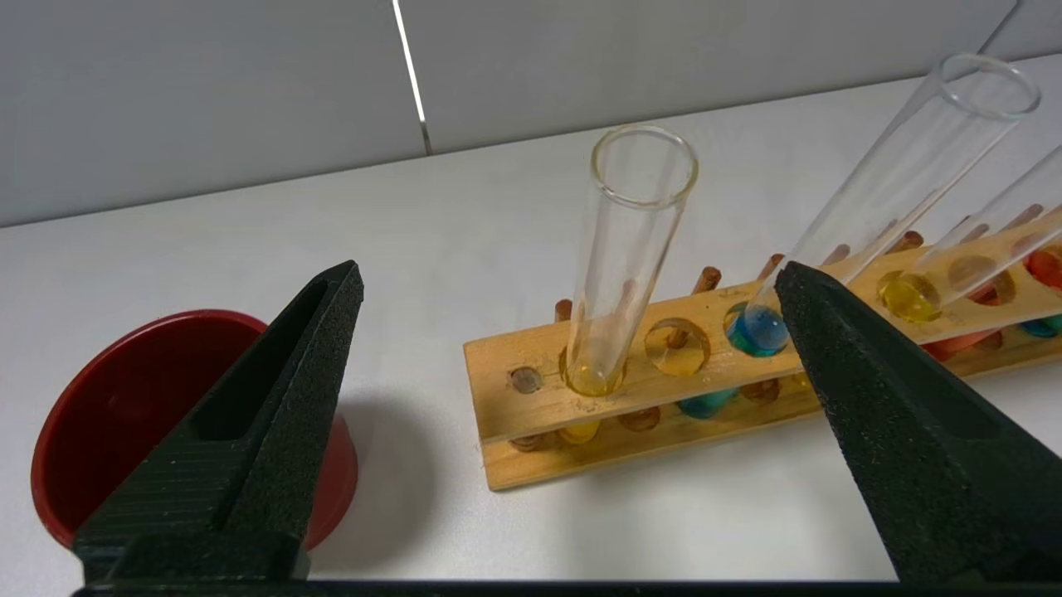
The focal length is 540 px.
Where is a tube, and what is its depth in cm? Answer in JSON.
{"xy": [975, 96], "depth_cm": 10.4}
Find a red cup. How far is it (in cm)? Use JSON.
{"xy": [145, 380], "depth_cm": 19.9}
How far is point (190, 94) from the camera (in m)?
0.291
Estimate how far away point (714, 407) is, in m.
0.236
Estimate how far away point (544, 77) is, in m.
0.332
